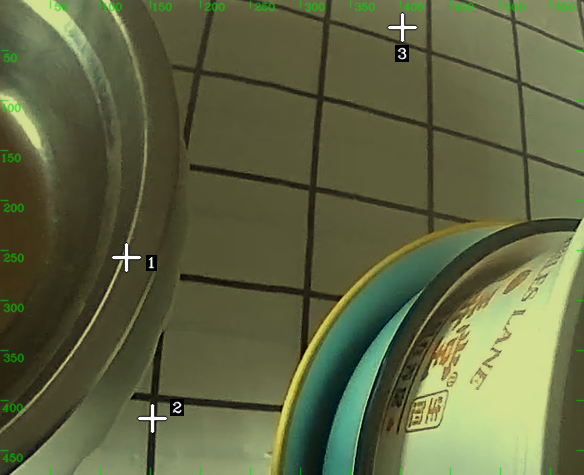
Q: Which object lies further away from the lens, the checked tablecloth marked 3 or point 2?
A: The checked tablecloth marked 3
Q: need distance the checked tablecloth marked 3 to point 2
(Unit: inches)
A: 7.6 inches
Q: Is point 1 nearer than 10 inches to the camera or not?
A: Yes
